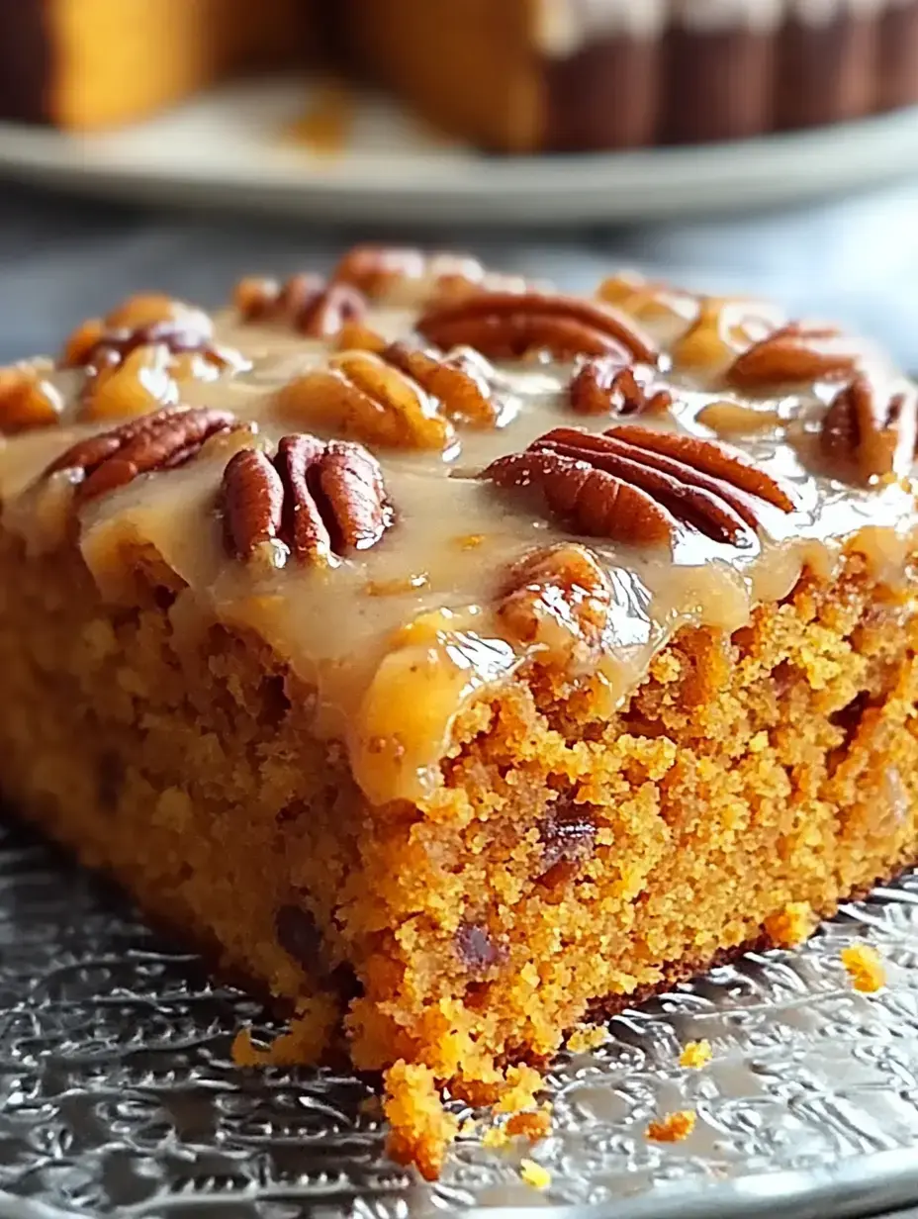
direct distance the point at (890, 567)–the pecan half at (645, 485) - 2.8 cm.
the pecan half at (645, 485) z-depth - 27.6 cm.
range to the point at (494, 813) - 26.5 cm.
